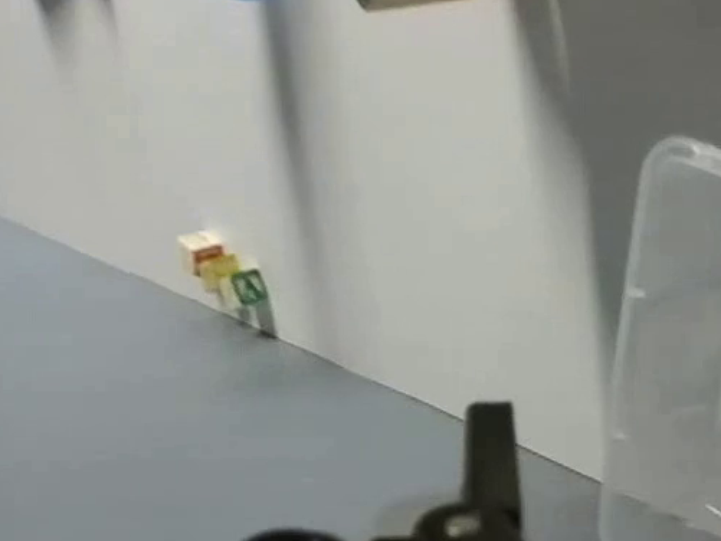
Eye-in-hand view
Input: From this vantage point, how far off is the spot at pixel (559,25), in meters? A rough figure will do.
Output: Roughly 0.59 meters.
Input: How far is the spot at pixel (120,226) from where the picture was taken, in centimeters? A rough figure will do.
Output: Roughly 125 centimeters.
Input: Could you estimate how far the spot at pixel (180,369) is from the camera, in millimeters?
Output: Roughly 952 millimeters.
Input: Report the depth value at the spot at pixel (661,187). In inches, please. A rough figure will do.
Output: Roughly 15 inches.
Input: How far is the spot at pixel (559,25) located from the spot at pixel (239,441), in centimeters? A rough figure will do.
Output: Roughly 40 centimeters.
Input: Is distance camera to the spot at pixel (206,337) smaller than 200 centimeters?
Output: Yes.
